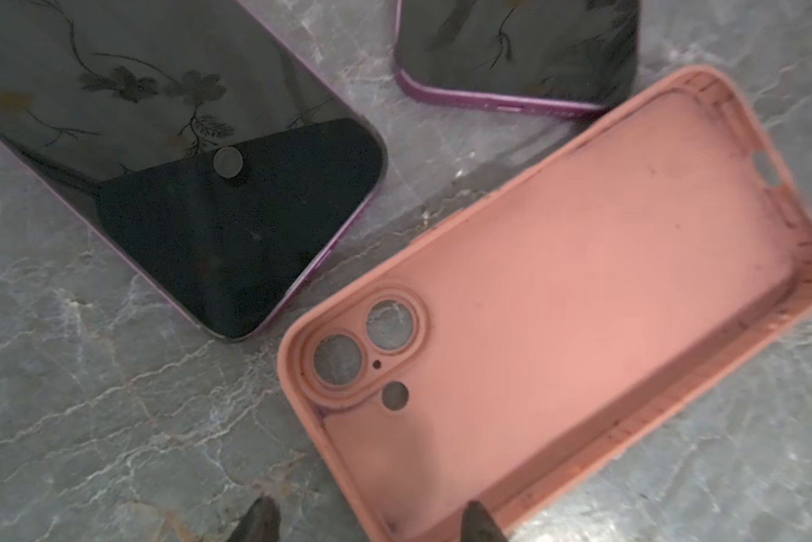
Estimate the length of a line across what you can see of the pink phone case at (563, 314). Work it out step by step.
Real size ≈ 16.1 cm
Edges: (333, 474), (784, 163)
Size in pixels = √((784 − 333)² + (474 − 163)²) = 548 px
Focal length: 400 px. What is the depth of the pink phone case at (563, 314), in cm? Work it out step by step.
Depth = focal length × real size ÷ size in pixels = 400 × 16.1 ÷ 548 = 11.8 cm
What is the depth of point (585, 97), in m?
0.114
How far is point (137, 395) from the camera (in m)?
0.113
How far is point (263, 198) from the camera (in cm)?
10.9
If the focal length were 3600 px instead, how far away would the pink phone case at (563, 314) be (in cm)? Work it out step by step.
Depth = focal length × real size ÷ size in pixels = 3600 × 16.1 ÷ 548 = 105.8 cm
